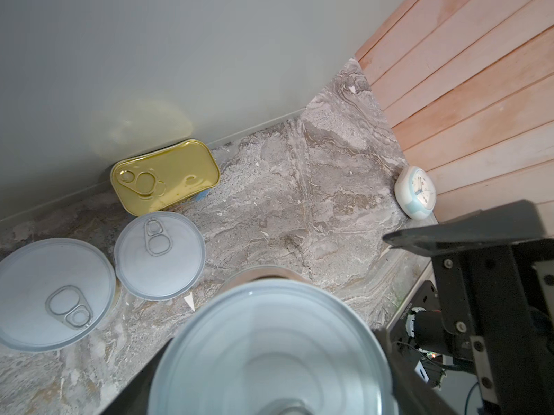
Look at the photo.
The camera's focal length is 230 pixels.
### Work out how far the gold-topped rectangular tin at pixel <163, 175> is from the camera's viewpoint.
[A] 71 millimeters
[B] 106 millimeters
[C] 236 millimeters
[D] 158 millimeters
C

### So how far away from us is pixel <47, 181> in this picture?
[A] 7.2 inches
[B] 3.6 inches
A

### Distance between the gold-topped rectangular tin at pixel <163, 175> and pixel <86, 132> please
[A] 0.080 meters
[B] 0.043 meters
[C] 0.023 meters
A

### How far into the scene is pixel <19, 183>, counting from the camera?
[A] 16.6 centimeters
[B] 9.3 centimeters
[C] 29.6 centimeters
A

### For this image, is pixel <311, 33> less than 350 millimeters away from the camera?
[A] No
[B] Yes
B

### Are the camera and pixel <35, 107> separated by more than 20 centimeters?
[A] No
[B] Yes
A

